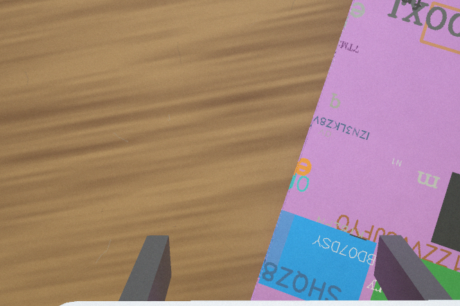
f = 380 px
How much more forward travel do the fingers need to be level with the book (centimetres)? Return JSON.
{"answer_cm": 3.4}
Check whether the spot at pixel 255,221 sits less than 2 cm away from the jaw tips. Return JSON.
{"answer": false}
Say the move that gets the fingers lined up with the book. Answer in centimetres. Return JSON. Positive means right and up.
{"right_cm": 5.2, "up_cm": 1.7}
